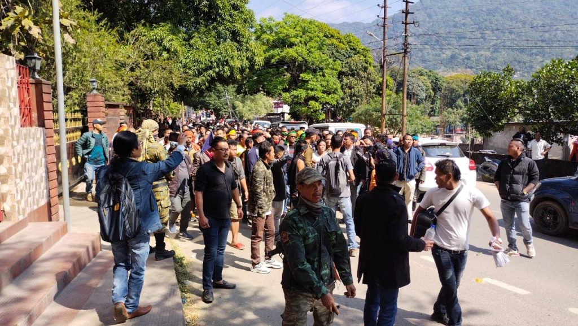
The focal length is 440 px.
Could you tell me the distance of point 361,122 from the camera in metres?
33.8

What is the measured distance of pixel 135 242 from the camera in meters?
3.83

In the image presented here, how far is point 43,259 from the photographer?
16.3 ft

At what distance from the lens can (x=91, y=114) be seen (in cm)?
1130

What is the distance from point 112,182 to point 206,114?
74.1 meters

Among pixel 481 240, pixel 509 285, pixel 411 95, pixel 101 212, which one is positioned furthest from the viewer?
pixel 411 95

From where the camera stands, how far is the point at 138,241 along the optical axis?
3.85 m

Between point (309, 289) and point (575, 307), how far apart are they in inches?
146

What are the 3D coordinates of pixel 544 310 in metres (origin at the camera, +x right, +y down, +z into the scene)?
(2.79, 1.60, 4.80)

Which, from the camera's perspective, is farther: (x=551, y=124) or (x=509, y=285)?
(x=551, y=124)

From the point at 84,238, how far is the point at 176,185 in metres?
1.73

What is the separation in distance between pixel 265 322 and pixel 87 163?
6.89 metres

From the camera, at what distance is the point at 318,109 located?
118 feet

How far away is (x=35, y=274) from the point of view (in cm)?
452

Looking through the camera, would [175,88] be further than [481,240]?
Yes

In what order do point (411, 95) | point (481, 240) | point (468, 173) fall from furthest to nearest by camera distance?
point (411, 95)
point (468, 173)
point (481, 240)

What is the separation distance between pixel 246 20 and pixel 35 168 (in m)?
19.6

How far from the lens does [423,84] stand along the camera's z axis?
67.2 meters

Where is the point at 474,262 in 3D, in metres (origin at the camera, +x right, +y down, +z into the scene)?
(2.75, 1.47, 6.52)

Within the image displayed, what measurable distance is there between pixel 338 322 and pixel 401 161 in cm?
437

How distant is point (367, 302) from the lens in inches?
149

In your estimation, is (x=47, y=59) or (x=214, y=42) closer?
(x=47, y=59)

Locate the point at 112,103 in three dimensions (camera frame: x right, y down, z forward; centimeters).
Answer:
(-527, -178, 1313)
